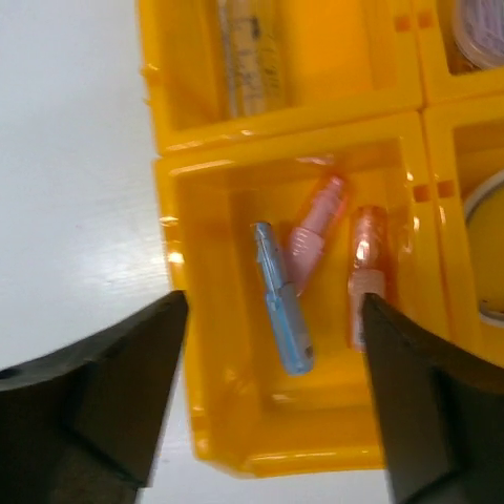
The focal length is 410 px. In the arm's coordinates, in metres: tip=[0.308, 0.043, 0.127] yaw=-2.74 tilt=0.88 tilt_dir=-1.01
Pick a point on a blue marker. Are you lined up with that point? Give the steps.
Blue marker: at (287, 320)
Where the gripper would land if lowered vertically: (310, 281)
Offset right in the image ≈ -0.010 m
Offset up in the image ≈ -0.021 m
Image right, in the arm's axes = (cos(yaw), sin(yaw)) = (cos(-2.74), sin(-2.74)) = (-0.920, -0.391)
Image up, in the arm's axes = (-sin(yaw), cos(yaw)) = (0.391, -0.920)
Move = offset right * image right + offset up * image up = -0.010 * (-0.920, -0.391) + (-0.021) * (0.391, -0.920) = (0.001, 0.023) m
New position = tip + move = (0.308, 0.043) + (0.001, 0.023) = (0.309, 0.066) m
Distance to move = sqrt(0.001^2 + 0.023^2) = 0.023 m
Lined up (within 0.02 m)? 0.023 >= 0.02, so no
